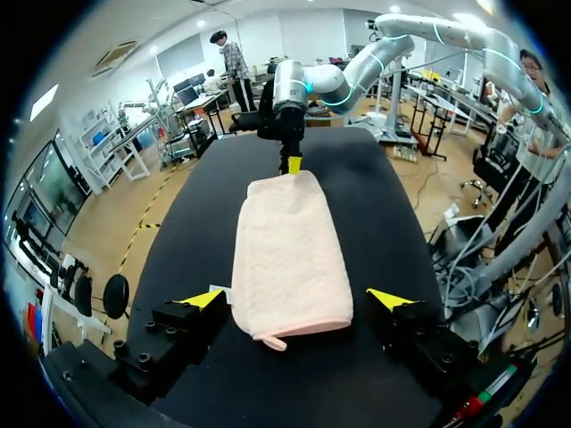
I'd like the distance from the camera to the point at column 154, row 202. Use a full sentence.
Seen from the camera, the point at column 154, row 202 lies at a depth of 1.666 m.
Are the camera and the point at column 327, row 128 more than 0.3 m apart? True or false?
true
What depth does the camera see the point at column 196, row 95 at? Use a full sentence.
The estimated depth of the point at column 196, row 95 from the camera is 1.696 m.
Find the real distance, not the image one, between the point at column 196, row 95 and the point at column 293, row 284. Reply in plain English.
Straight-line distance, the point at column 196, row 95 to the point at column 293, row 284: 2.438 m.
Please report the distance between the lens and the point at column 180, row 144. Use a full sentence.
From the lens, the point at column 180, row 144 is about 1.976 m away.
